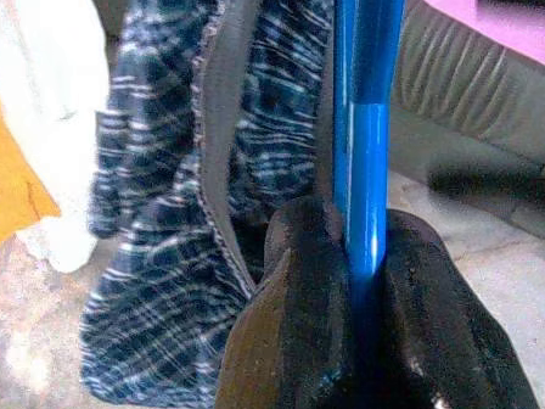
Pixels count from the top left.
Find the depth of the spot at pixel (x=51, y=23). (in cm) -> 63.0 centimeters
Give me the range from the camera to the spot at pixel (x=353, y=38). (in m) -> 0.073 meters
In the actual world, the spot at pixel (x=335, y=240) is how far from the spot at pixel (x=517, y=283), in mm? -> 967 millimeters
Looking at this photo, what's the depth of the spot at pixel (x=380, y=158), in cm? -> 7.2 centimeters
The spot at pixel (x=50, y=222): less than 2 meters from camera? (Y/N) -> Y
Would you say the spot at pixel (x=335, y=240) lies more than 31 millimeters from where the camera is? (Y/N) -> Y
